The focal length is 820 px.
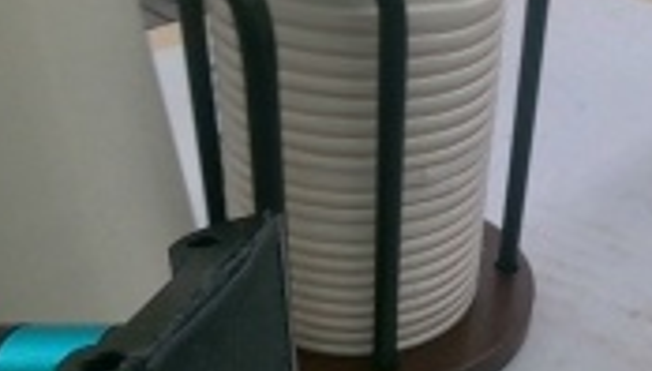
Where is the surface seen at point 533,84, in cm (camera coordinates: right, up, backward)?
(6.2, 3.0, -23.8)

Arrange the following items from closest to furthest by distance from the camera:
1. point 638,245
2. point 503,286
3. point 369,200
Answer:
point 369,200
point 503,286
point 638,245

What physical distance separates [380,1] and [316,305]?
92 mm

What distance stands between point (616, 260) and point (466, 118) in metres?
0.12

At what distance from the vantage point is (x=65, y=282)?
151 millimetres

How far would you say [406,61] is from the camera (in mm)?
179

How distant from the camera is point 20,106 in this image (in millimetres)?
138

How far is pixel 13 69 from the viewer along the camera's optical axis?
0.444 feet

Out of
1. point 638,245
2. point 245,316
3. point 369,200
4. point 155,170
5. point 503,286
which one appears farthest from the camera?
point 638,245

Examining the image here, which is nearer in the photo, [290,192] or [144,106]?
[144,106]

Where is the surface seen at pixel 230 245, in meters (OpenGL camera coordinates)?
(-0.010, -0.007, -0.094)

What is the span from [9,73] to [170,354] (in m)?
0.08

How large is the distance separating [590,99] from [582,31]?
11.1 cm

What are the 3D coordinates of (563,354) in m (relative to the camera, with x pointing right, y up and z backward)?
(0.076, -0.054, -0.249)

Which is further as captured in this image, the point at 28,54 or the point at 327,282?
the point at 327,282

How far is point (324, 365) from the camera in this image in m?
0.23

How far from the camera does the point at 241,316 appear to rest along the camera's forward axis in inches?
3.53

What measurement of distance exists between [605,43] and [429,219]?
13.19 inches

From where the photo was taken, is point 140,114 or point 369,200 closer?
point 140,114

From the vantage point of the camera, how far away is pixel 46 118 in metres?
0.14

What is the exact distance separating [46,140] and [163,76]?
0.31m

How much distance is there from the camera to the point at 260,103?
0.16 metres

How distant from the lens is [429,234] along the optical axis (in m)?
0.22
